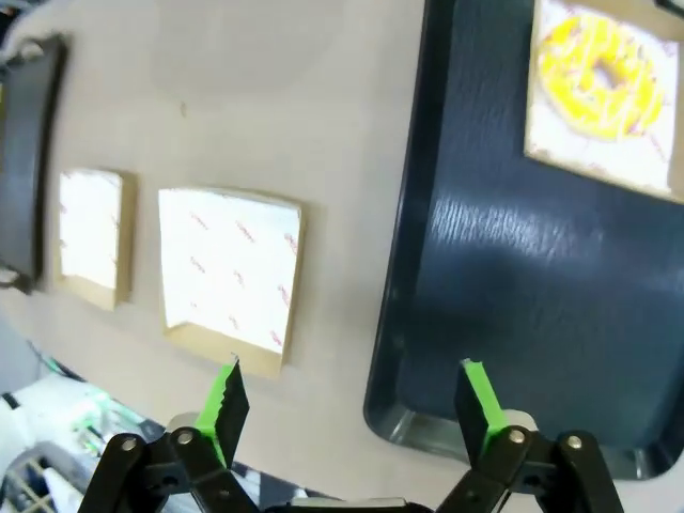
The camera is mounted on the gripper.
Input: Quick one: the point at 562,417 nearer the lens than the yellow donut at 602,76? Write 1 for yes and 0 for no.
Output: 0
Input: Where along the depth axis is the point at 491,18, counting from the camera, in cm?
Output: 23.7 cm
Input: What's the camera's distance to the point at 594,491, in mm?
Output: 63 mm
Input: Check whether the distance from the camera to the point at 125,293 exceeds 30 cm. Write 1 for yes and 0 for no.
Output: 1
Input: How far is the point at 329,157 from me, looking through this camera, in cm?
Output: 29.4 cm
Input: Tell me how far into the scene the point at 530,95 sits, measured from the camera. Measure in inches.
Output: 8.3 in
